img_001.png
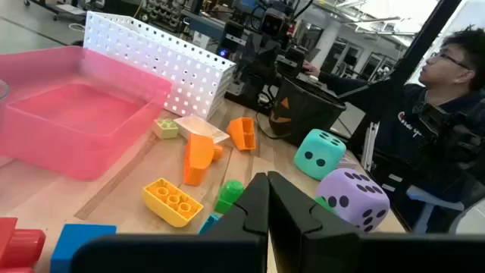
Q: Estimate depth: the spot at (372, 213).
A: Roughly 35 cm
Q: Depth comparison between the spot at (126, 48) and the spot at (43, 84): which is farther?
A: The spot at (126, 48)
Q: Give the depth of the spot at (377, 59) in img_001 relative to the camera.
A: Roughly 457 cm
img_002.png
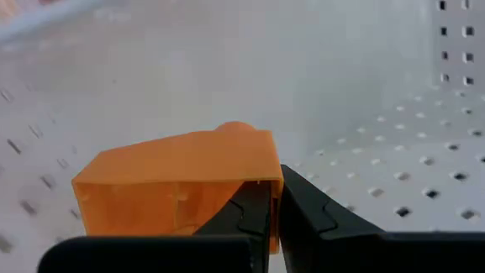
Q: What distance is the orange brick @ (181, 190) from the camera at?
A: Roughly 10 cm
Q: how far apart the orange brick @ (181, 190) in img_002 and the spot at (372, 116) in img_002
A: Roughly 19 cm
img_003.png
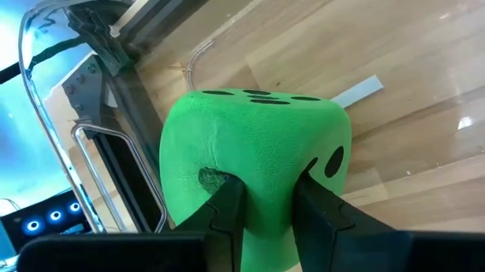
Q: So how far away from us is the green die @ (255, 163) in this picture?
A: Roughly 9 cm
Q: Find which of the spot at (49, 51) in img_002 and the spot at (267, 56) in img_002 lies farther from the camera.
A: The spot at (267, 56) in img_002
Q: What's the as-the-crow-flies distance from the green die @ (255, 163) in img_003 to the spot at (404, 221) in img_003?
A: Roughly 13 cm
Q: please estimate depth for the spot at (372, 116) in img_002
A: Roughly 23 cm
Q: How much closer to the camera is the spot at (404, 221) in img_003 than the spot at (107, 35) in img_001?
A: 31 cm
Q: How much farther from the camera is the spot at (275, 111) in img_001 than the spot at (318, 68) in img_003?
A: 46 cm
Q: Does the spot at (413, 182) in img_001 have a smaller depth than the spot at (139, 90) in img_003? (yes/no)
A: No
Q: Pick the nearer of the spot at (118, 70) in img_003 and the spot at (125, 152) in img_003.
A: The spot at (118, 70) in img_003
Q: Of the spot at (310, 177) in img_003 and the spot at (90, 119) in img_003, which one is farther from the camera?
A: The spot at (90, 119) in img_003
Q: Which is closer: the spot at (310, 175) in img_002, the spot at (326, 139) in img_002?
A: The spot at (310, 175) in img_002
